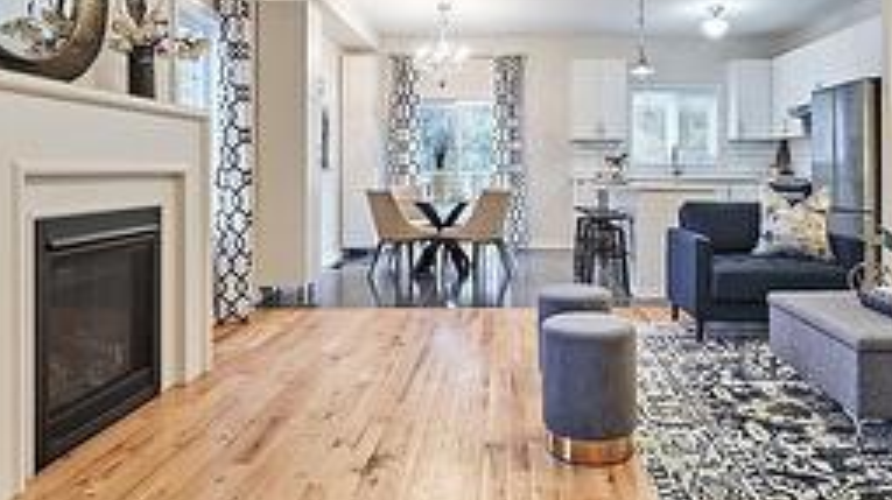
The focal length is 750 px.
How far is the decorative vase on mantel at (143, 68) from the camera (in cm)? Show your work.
Edges: (141, 44), (142, 98)
True span ≈ 27.4 cm
Span in pixels = sqrt((142 - 141)^2 + (98 - 44)^2) = 54 px
Depth = focal length * true span / span in pixels = 750 * 27.4 / 54 = 380.6 cm
